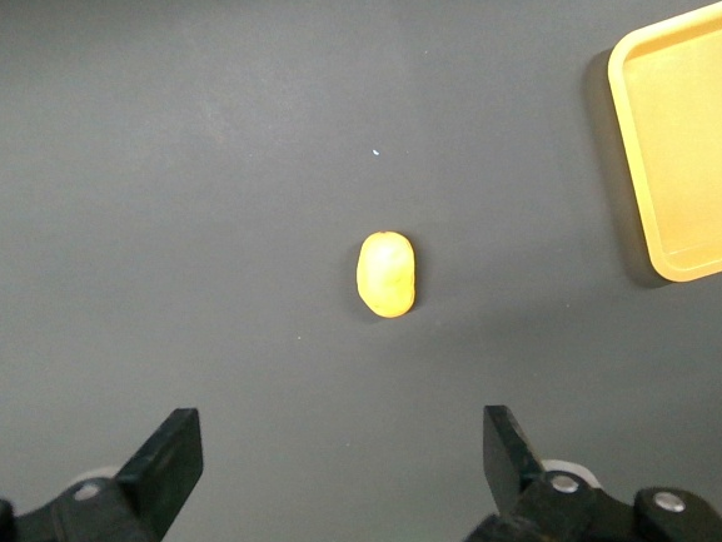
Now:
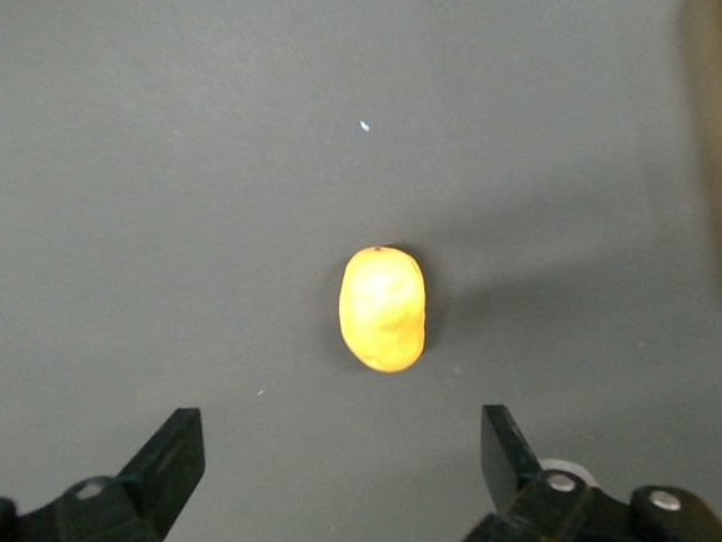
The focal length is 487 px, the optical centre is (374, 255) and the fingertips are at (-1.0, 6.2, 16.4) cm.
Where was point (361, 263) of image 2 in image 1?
[372, 241]
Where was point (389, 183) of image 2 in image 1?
[392, 190]
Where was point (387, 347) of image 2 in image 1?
[389, 297]
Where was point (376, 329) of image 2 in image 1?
[382, 285]
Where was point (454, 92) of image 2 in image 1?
[435, 131]
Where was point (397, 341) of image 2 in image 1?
[396, 293]
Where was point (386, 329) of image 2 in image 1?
[389, 284]
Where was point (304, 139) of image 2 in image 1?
[336, 160]
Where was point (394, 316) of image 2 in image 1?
[394, 275]
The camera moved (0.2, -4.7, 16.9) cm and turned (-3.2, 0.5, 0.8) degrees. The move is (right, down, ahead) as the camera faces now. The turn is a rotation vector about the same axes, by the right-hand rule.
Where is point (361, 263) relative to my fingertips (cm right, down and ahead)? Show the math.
In image 1: (372, 241)
Lens distortion: small
Without the rotation = (372, 241) rotated by (3.2, -0.5, -0.8) degrees = (367, 214)
Disparity in y = 214 − 263 = -49 px
Pixels from centre = 214 − 255 = -41 px
Depth = (focal length × move down − pixels from centre × move ahead) / disparity = (487 × (-4.7) − (-41) × 16.9) / (-49) = (-2288.9 − (-692.9)) / (-49) = -1596 / (-49) = 32.6 cm
Right of the camera = (x − centre x) × depth / focal length = (361 − 374) × 32.6 / 487 = -0.9 cm
Down from the camera = (y − centre y) × depth / focal length = (263 − 255) × 32.6 / 487 = 0.5 cm
Offset = (right, down, depth) − fingertips = (-0.9, 0.5, 32.6) − (-1.0, 6.2, 16.4) = (0.1, -5.7, 16.2) cm
Between the fingers? no
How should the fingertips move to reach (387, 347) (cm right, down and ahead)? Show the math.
In image 1: (389, 297)
Lens distortion: small
Without the rotation = (389, 297) rotated by (3.2, -0.5, -0.8) degrees = (385, 270)
Disparity in y = 270 − 347 = -77 px
Pixels from centre = 270 − 255 = 15 px
Depth = (focal length × move down − pixels from centre × move ahead) / disparity = (487 × (-4.7) − 15 × 16.9) / (-77) = (-2288.9 − 253.5) / (-77) = -2542.4 / (-77) = 33.0 cm
Right of the camera = (x − centre x) × depth / focal length = (387 − 374) × 33.0 / 487 = 0.9 cm
Down from the camera = (y − centre y) × depth / focal length = (347 − 255) × 33.0 / 487 = 6.2 cm
Offset = (right, down, depth) − fingertips = (0.9, 6.2, 33.0) − (-1.0, 6.2, 16.4) = (1.9, 0.0, 16.6) cm
Between the fingers? no
